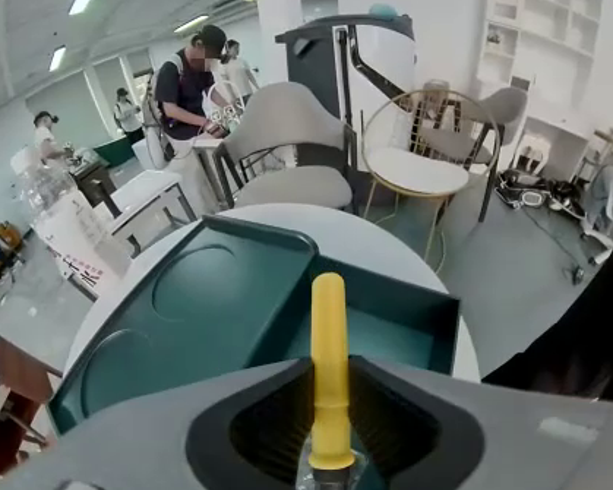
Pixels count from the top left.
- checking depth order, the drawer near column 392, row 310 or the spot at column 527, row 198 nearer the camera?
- The drawer near column 392, row 310
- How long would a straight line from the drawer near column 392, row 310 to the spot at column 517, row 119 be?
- 1.248 m
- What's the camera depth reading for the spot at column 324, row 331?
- 0.115 m
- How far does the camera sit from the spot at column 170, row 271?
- 0.195 m
